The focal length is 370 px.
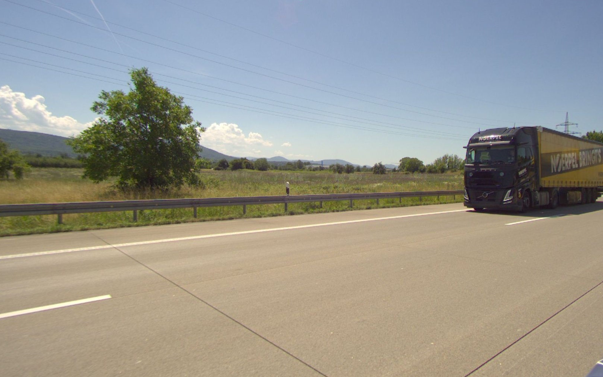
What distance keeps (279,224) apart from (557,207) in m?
15.6

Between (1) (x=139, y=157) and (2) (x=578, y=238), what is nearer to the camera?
(2) (x=578, y=238)

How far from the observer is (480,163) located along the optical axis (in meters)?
17.0

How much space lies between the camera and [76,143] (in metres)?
22.6

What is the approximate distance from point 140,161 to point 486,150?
1881cm

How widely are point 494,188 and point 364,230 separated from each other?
932 centimetres

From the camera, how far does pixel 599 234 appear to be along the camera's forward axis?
9.75 metres

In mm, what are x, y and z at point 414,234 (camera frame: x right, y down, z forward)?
(2950, 1144, 9654)

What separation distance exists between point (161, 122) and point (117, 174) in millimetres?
4646

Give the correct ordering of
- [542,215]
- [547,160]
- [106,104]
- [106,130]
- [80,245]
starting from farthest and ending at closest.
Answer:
[106,130], [106,104], [547,160], [542,215], [80,245]

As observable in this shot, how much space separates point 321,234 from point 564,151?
55.0 feet

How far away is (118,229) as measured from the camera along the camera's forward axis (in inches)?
418

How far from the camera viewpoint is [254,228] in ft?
35.8

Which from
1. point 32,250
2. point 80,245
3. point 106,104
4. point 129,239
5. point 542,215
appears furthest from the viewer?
point 106,104

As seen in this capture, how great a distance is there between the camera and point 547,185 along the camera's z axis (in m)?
19.0

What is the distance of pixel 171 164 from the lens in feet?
80.5

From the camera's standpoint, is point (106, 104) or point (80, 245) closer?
point (80, 245)

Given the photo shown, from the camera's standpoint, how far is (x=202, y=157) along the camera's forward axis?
25.6 meters

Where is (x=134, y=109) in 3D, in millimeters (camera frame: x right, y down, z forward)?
(-10000, -4534, 22377)

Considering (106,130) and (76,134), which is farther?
(106,130)

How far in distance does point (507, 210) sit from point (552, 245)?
9.77m

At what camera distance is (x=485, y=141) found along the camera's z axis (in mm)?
16937

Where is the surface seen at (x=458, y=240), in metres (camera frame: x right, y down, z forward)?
(3.75, 1.18, 8.80)
